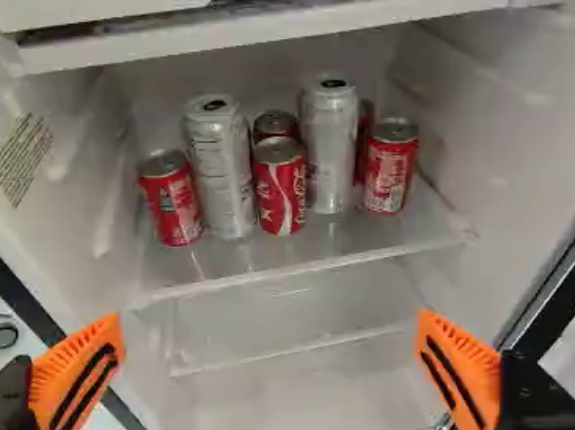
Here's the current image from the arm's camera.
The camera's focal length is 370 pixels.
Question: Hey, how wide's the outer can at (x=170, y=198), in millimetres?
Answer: Approximately 54mm

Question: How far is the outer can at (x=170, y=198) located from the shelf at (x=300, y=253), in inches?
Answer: Approximately 6.2in

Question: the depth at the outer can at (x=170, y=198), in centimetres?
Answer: Approximately 40.1cm

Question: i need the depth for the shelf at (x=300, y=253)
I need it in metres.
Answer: Approximately 0.429m

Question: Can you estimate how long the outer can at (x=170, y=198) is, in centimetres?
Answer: Approximately 10.9cm

